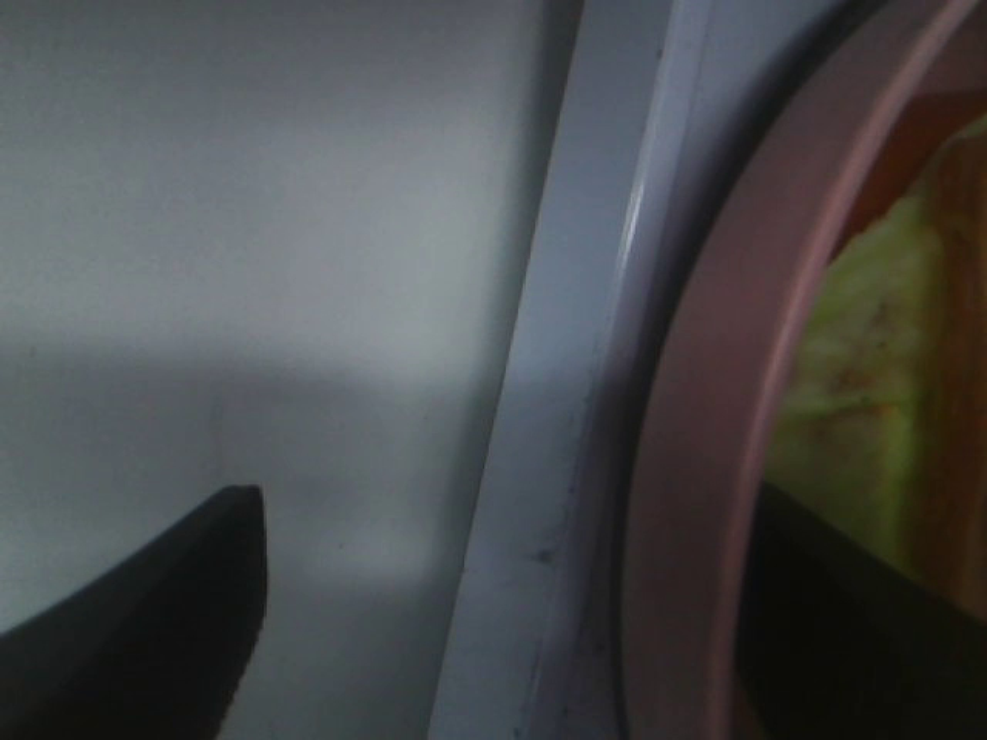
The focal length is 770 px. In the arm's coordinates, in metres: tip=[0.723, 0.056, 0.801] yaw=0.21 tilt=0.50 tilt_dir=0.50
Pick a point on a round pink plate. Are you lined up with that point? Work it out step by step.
Round pink plate: pixel (702, 464)
Going straight down, the gripper lands at: (379, 440)
Offset right in the image ≈ 0.011 m
Offset up in the image ≈ 0.022 m (as if seen from straight overhead; perspective puts the point's pixel below the landing spot)
Image right, in the arm's axes = (cos(yaw), sin(yaw)) = (cos(0.21), sin(0.21)) = (0.978, 0.208)
Image up, in the arm's axes = (-sin(yaw), cos(yaw)) = (-0.208, 0.978)
Move = offset right × image right + offset up × image up = 0.011 × (0.978, 0.208) + 0.022 × (-0.208, 0.978) = (0.006, 0.024) m
New position = tip + move = (0.723, 0.056) + (0.006, 0.024) = (0.729, 0.080) m
Length of the move = √(0.006² + 0.024²) = 0.025 m
Lined up (within 0.02 m)? 0.025 ≥ 0.02, so no
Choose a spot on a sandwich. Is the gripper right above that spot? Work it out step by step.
Sandwich: pixel (895, 372)
Going straight down, the gripper lands at: (379, 440)
Offset right in the image ≈ 0.052 m
Offset up in the image ≈ 0.028 m
Image right, in the arm's axes = (cos(yaw), sin(yaw)) = (cos(0.21), sin(0.21)) = (0.978, 0.208)
Image up, in the arm's axes = (-sin(yaw), cos(yaw)) = (-0.208, 0.978)
Move = offset right × image right + offset up × image up = 0.052 × (0.978, 0.208) + 0.028 × (-0.208, 0.978) = (0.045, 0.038) m
New position = tip + move = (0.723, 0.056) + (0.045, 0.038) = (0.768, 0.094) m
Length of the move = √(0.045² + 0.038²) = 0.059 m
Lined up (within 0.02 m)? 0.059 ≥ 0.02, so no
